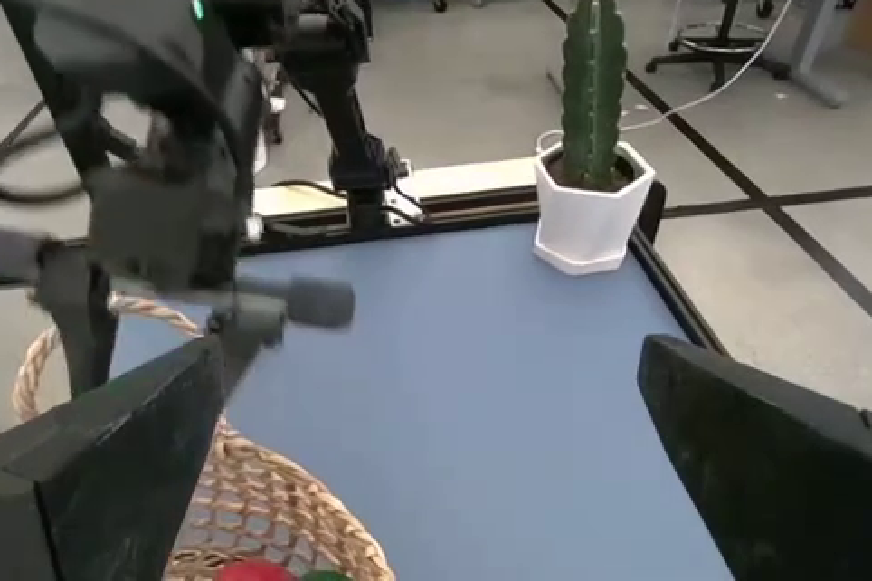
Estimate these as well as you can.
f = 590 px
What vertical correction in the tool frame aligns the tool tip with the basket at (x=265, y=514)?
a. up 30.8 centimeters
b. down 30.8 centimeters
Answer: b. down 30.8 centimeters
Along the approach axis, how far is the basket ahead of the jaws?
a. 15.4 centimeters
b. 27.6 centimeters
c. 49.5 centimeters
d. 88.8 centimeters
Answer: b. 27.6 centimeters
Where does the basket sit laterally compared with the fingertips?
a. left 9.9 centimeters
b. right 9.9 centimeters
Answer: a. left 9.9 centimeters
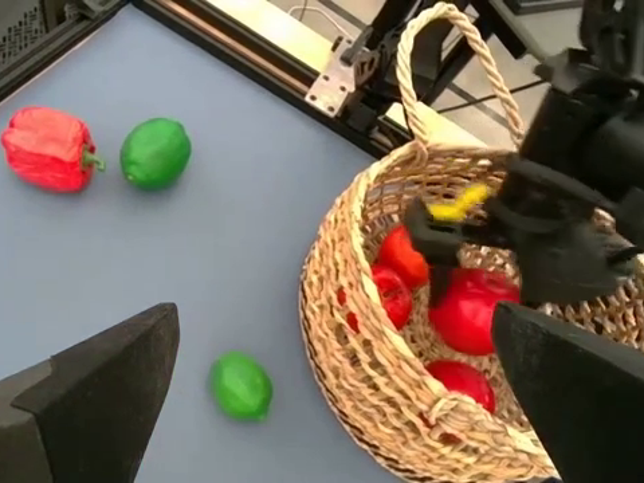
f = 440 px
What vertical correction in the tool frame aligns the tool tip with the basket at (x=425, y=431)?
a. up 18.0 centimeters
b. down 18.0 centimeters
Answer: b. down 18.0 centimeters
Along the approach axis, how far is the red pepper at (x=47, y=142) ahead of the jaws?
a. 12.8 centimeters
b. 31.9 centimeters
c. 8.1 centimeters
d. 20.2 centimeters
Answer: b. 31.9 centimeters
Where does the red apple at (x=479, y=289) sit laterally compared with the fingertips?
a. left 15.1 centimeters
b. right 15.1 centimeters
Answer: b. right 15.1 centimeters
